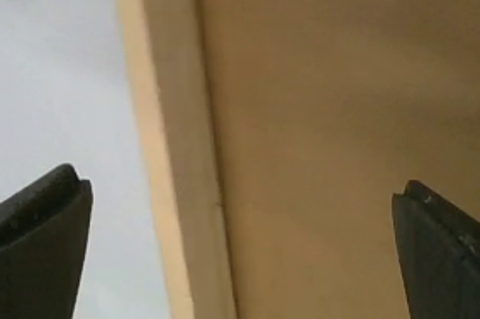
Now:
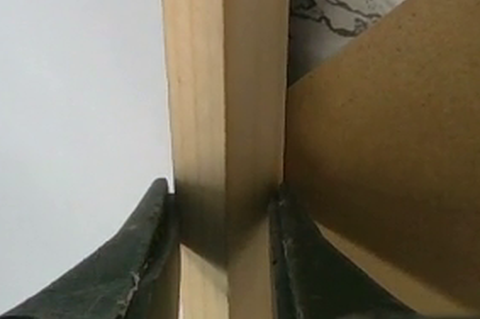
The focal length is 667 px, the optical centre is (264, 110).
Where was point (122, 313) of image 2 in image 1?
on the gripper
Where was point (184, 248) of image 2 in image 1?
on the gripper
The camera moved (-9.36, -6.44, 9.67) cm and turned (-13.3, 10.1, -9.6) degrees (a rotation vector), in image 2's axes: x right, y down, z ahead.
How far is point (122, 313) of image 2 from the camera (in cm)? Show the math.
Match in image 1: it moves with the camera, so can't triangulate
Estimated depth ≈ 7.7 cm
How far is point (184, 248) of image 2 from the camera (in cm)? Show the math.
Match in image 1: it moves with the camera, so can't triangulate
Estimated depth ≈ 10.3 cm
